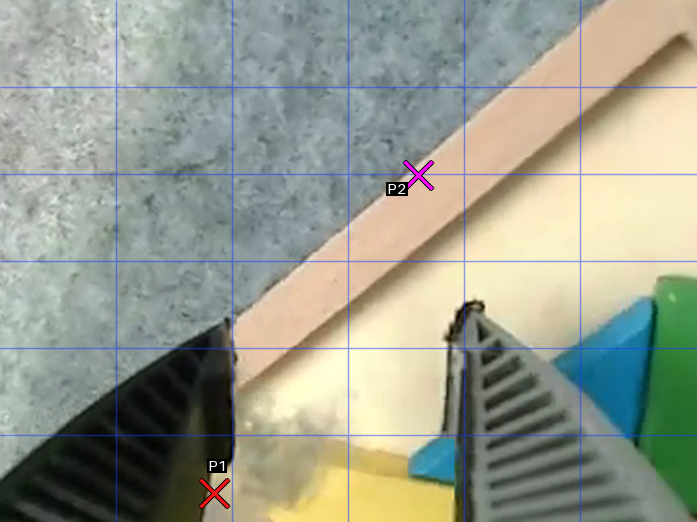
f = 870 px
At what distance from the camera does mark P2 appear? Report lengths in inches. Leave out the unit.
5.5

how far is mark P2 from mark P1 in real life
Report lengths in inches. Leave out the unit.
2.7

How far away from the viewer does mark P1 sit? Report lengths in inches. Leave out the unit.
6.2

